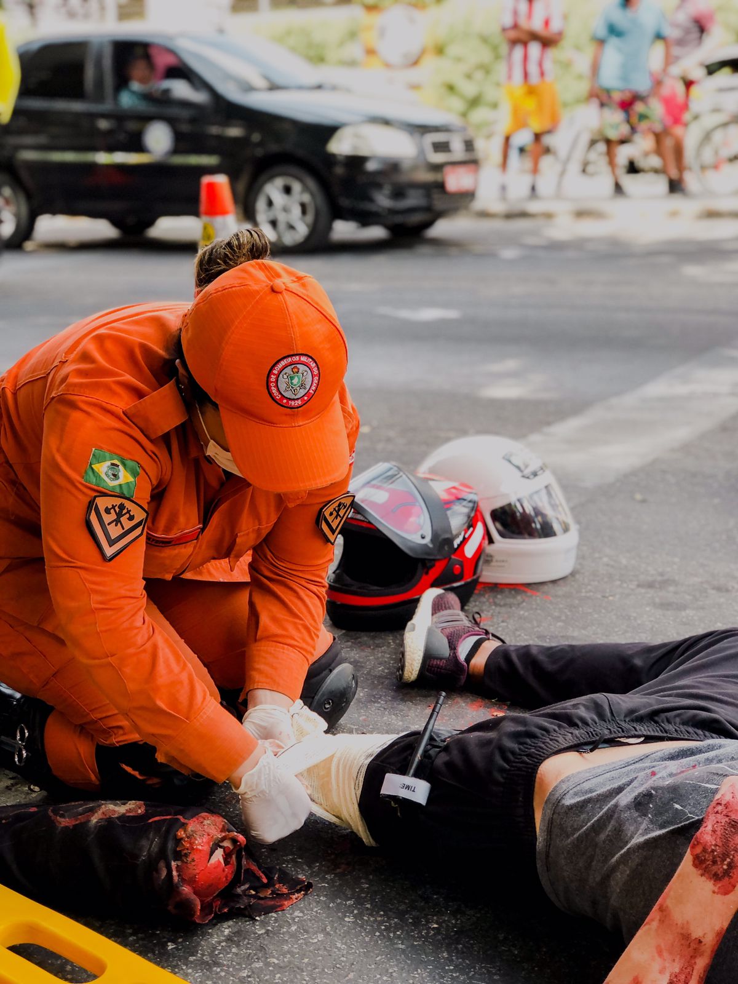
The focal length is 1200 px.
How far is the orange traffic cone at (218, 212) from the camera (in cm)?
610.9
